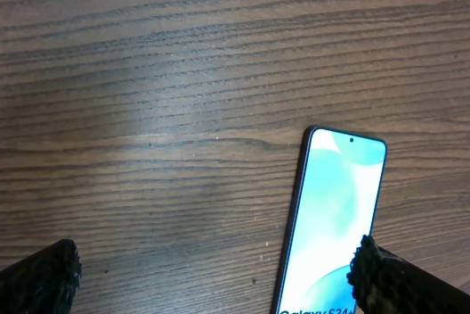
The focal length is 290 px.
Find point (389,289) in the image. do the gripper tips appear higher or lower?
Higher.
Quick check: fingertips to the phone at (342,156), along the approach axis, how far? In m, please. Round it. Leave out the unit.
0.12
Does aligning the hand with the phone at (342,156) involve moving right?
Yes.
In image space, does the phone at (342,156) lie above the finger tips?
Yes.
